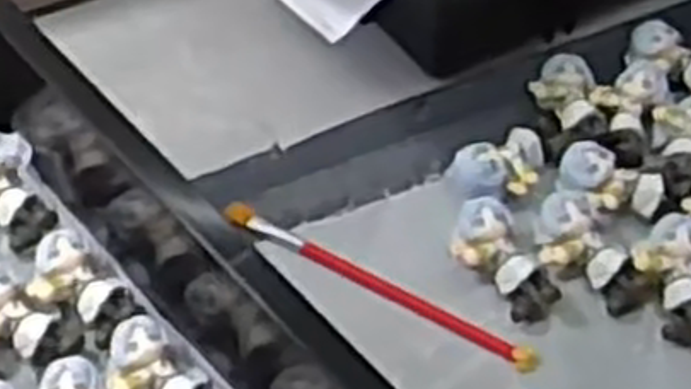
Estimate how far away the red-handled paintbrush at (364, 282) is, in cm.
62.2
